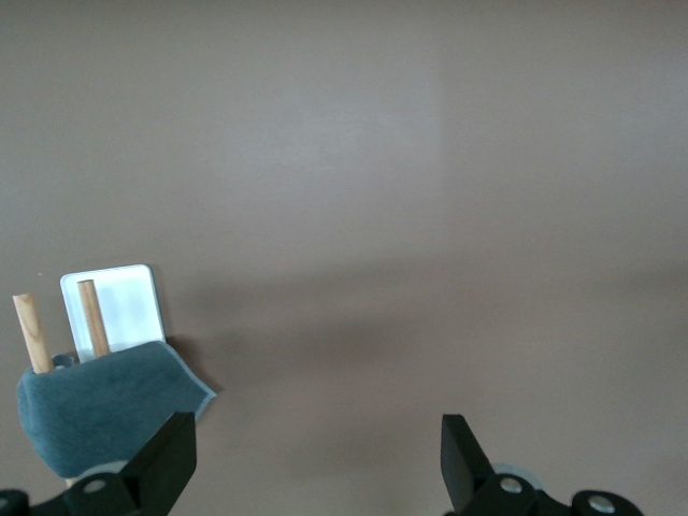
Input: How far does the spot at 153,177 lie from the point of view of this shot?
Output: 50 centimeters
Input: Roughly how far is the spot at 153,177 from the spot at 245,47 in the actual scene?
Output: 19 centimeters
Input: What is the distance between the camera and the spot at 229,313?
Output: 54 centimeters
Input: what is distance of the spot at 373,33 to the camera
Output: 50 centimeters
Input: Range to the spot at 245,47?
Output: 49 centimeters
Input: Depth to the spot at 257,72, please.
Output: 49 centimeters
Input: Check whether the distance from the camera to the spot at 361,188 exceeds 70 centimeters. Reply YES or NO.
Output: NO
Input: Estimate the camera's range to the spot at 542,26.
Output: 51 centimeters
